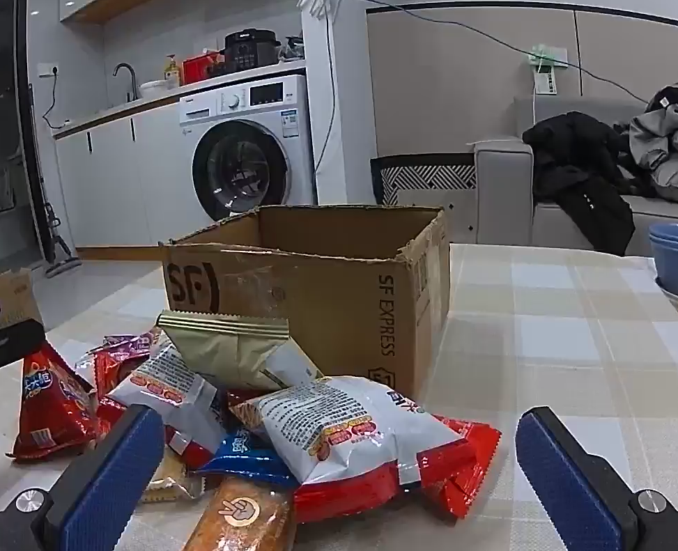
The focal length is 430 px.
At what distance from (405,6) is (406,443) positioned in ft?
7.56

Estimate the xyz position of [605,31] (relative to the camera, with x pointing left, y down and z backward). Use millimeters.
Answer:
(-1330, -1241, -1578)

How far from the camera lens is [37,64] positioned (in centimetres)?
211.2

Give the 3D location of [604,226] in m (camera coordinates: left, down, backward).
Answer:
(-0.879, -0.172, -1.219)

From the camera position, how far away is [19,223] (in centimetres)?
287.4

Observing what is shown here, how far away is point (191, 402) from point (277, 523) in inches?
3.72

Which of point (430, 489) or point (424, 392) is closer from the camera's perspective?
point (430, 489)

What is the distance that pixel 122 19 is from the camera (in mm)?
2420

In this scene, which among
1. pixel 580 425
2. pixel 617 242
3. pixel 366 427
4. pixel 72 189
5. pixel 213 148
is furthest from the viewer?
pixel 72 189

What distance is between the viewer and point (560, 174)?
1.29 metres

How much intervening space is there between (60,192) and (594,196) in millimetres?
3082

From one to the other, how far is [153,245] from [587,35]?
8.677 ft

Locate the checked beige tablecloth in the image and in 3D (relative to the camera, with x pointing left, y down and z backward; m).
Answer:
[565, 338], at (-0.206, 0.055, -0.348)

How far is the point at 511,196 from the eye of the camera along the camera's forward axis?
4.483 ft

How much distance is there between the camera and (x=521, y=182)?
4.370 feet

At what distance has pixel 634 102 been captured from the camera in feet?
5.25

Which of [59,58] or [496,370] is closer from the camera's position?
[496,370]

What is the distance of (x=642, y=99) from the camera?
1619 mm
